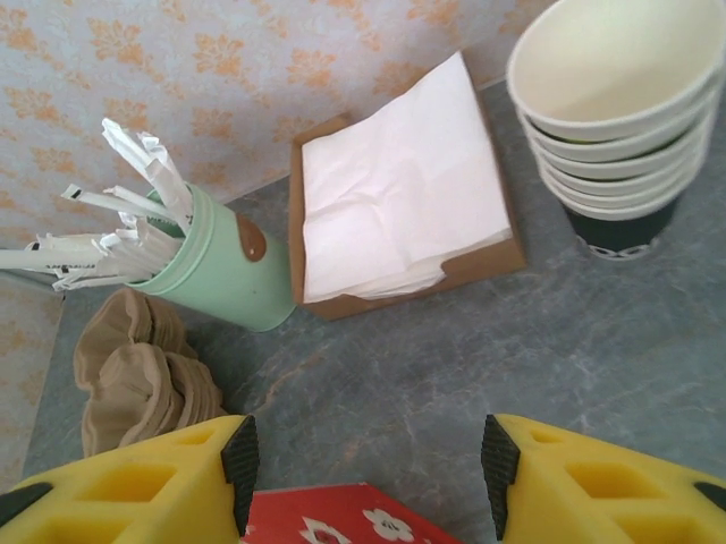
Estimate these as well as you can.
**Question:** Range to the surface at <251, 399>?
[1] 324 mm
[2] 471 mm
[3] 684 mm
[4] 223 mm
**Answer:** 2

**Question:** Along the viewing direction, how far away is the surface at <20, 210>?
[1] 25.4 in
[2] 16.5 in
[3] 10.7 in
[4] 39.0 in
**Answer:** 1

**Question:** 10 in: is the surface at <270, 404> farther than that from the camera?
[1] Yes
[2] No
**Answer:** 1

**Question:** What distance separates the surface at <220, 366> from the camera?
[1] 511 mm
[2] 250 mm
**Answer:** 1

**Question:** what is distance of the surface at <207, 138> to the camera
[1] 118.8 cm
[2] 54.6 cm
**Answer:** 2

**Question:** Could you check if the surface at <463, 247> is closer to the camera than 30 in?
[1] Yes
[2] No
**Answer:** 1

